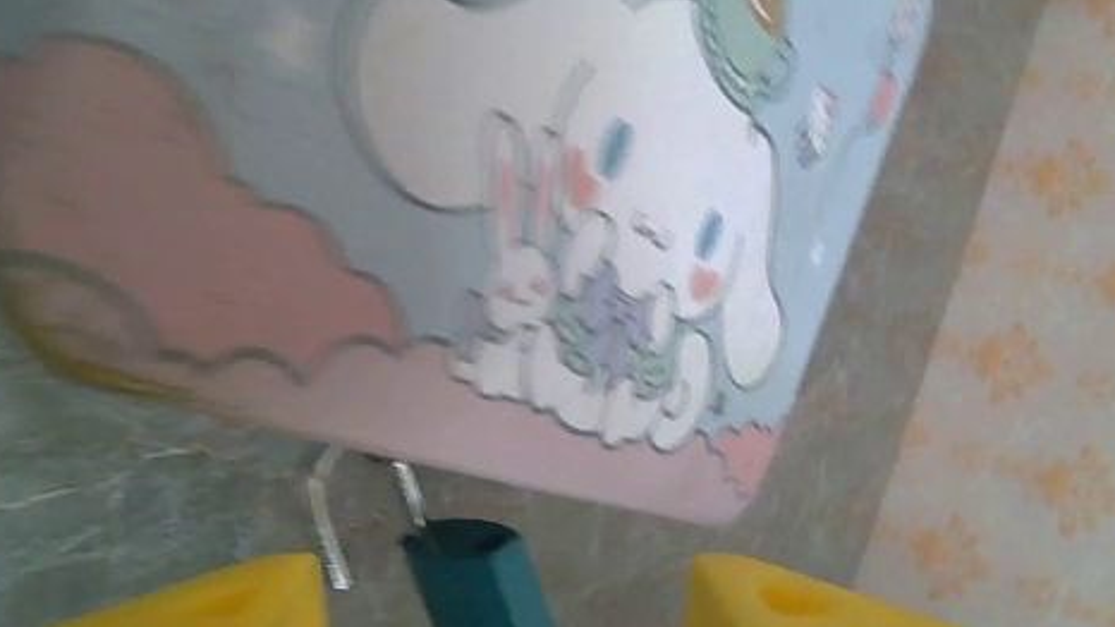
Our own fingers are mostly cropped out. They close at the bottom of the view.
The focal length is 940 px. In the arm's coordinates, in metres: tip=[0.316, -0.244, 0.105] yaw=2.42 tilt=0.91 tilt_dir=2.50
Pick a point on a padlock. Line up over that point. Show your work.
Padlock: at (486, 601)
Going straight down, the gripper lands at: (38, 342)
Offset right in the picture ~ 0.028 m
Offset up in the picture ~ -0.035 m
Picture right, in the arm's axes = (cos(yaw), sin(yaw)) = (cos(2.42), sin(2.42)) = (-0.751, 0.661)
Picture up, in the arm's axes = (-sin(yaw), cos(yaw)) = (-0.661, -0.751)
Move = offset right * picture right + offset up * picture up = 0.028 * (-0.751, 0.661) + (-0.035) * (-0.661, -0.751) = (0.002, 0.045) m
Goal = tip + move = (0.316, -0.244) + (0.002, 0.045) = (0.318, -0.199) m
Distance to move = sqrt(0.002**2 + 0.045**2) = 0.045 m
Lined up to begin with (within 0.02 m)? 0.045 >= 0.02, so no
